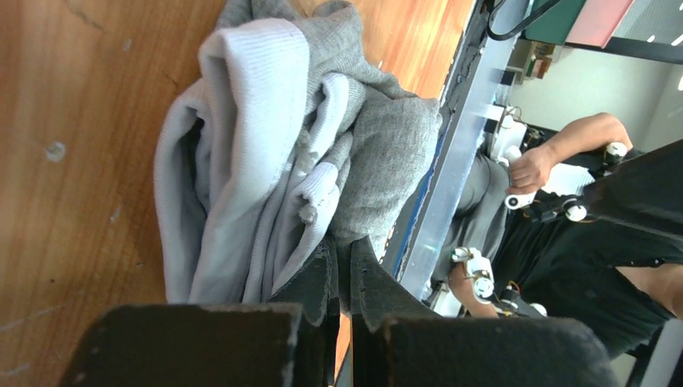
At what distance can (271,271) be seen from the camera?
0.311 feet

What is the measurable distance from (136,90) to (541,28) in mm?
865

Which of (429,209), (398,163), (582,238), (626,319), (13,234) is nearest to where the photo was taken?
(13,234)

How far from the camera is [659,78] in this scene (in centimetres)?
389.8

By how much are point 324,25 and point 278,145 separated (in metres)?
0.037

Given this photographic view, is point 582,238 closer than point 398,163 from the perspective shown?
No

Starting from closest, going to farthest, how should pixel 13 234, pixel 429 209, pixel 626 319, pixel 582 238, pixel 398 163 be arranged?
pixel 13 234, pixel 398 163, pixel 429 209, pixel 626 319, pixel 582 238

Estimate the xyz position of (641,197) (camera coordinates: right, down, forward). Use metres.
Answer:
(0.094, 0.001, 0.106)

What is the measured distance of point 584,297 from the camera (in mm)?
902

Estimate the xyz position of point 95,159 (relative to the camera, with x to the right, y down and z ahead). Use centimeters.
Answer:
(-4.3, -0.6, 6.2)

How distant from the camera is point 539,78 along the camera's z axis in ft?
14.719

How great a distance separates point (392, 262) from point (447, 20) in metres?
0.211

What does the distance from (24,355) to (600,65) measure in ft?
17.805

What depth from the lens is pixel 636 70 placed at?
3987mm

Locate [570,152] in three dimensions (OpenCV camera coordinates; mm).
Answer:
(501, -89, 749)

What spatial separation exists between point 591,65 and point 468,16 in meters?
5.108

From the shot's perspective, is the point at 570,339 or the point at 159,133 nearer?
the point at 570,339

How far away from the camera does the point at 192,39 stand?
71 mm

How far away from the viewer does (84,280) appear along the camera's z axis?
0.221 feet

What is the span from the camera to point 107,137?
0.205 ft

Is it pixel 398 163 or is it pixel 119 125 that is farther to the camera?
pixel 398 163

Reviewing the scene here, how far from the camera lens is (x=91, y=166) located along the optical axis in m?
0.062
